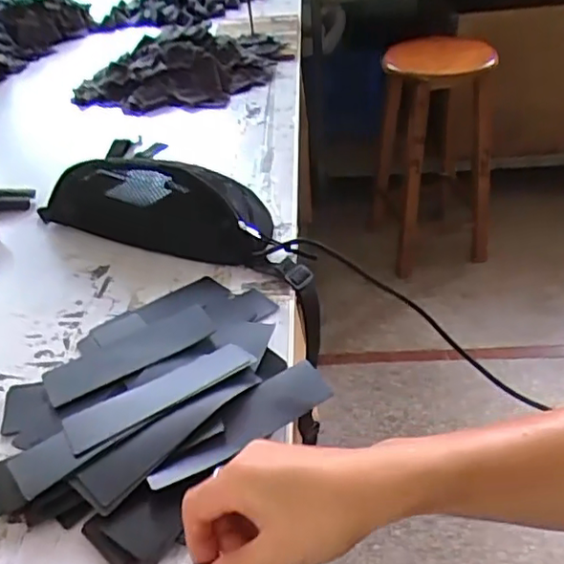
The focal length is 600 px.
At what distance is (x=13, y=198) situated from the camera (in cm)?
77.3

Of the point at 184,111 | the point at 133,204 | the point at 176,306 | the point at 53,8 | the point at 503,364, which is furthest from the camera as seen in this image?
the point at 503,364

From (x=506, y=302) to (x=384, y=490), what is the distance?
1517 mm

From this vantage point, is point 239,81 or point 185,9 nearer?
point 239,81

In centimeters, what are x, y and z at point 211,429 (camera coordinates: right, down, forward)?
(-5.2, 10.9, 44.1)

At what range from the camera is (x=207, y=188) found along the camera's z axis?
63.4 cm

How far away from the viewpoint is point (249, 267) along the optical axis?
62.9 cm

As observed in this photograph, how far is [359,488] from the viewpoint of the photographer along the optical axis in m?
0.33

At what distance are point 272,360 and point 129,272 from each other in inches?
8.42

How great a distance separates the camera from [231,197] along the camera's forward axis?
66.0 centimetres

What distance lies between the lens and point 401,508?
1.072 ft

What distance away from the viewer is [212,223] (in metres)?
0.63

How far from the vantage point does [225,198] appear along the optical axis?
0.63 m

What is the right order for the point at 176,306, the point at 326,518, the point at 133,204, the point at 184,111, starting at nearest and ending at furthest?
the point at 326,518
the point at 176,306
the point at 133,204
the point at 184,111

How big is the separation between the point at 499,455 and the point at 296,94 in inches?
30.04

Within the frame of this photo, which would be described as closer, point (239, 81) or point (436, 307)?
point (239, 81)

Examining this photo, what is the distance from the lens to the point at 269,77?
1054 mm

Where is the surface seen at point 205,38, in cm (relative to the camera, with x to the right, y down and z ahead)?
(-13.3, -41.9, 103.0)

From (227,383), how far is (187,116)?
629mm

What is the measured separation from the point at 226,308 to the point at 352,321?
1.16 metres

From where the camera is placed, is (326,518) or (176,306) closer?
(326,518)

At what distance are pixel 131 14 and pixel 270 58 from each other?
0.48 m

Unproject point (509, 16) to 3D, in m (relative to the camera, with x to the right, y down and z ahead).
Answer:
(0.581, -0.676, 1.522)
